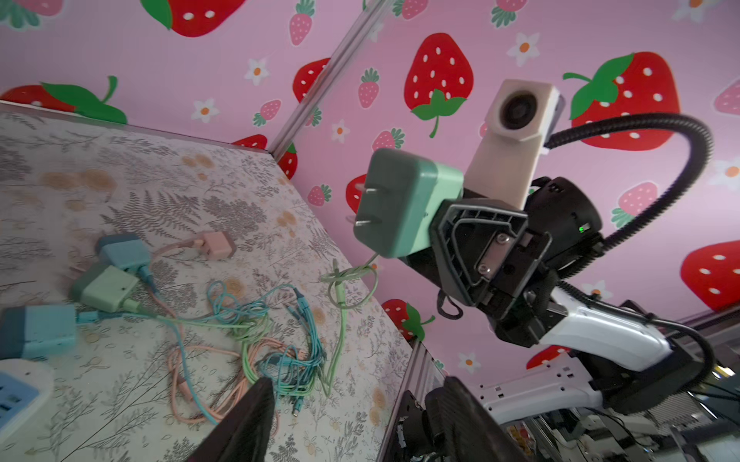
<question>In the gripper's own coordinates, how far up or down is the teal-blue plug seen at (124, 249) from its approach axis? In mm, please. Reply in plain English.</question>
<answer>For the arm to point straight at the teal-blue plug seen at (124, 249), its up/down shift in the tool frame is 70 millimetres down.</answer>
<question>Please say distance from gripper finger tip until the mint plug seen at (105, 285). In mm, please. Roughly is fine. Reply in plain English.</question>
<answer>Distance from the fingertips to the mint plug seen at (105, 285): 346 millimetres.</answer>
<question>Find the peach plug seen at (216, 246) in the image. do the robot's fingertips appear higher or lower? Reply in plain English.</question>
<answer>In the image, the robot's fingertips appear lower than the peach plug seen at (216, 246).</answer>
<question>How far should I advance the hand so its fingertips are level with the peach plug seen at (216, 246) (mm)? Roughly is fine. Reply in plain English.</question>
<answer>Measured along the approach axis, the fingertips are short of the peach plug seen at (216, 246) by 316 millimetres.</answer>
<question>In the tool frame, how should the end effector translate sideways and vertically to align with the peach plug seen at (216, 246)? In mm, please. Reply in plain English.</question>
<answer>To center the peach plug seen at (216, 246) on the tool axis, the gripper moves 240 millimetres left and 114 millimetres down.</answer>
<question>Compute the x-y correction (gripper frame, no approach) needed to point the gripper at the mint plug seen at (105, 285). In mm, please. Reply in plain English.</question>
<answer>The sideways and vertical offset from the gripper's axis to the mint plug seen at (105, 285) is 286 millimetres left and 86 millimetres down.</answer>
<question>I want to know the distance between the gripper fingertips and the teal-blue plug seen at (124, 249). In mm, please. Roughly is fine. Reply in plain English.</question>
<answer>The teal-blue plug seen at (124, 249) sits 381 millimetres from the gripper's fingertips.</answer>
